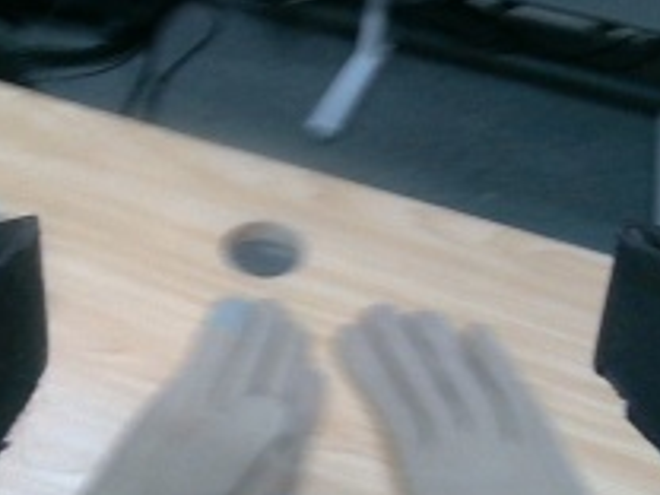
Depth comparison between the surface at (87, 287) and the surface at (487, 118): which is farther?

The surface at (487, 118)

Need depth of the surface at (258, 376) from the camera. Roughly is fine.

Around 36 cm

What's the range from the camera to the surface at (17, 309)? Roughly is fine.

Around 8 cm

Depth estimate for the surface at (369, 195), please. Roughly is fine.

Around 48 cm

